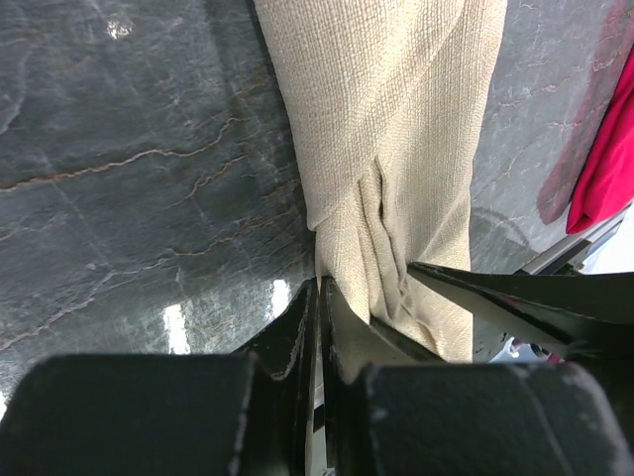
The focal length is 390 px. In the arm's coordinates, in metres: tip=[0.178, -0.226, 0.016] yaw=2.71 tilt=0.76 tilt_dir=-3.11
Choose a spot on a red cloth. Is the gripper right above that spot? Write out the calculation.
Red cloth: pixel (604, 190)
Spot straight below the gripper: (300, 274)
Error right in the image ≈ 0.323 m
Error up in the image ≈ -0.054 m, after correcting for the viewing angle (in raw pixels, the point is above the landing spot)
Image right, in the arm's axes = (cos(yaw), sin(yaw)) = (cos(2.71), sin(2.71)) = (-0.908, 0.418)
Image up, in the arm's axes = (-sin(yaw), cos(yaw)) = (-0.418, -0.908)
Move = error right × image right + error up × image up = 0.323 × (-0.908, 0.418) + (-0.054) × (-0.418, -0.908) = (-0.271, 0.184) m
Target = tip + move = (0.178, -0.226) + (-0.271, 0.184) = (-0.093, -0.042) m
Distance to move = √((-0.271)² + 0.184²) = 0.328 m
Lined up (within 0.02 m)? 0.328 ≥ 0.02, so no
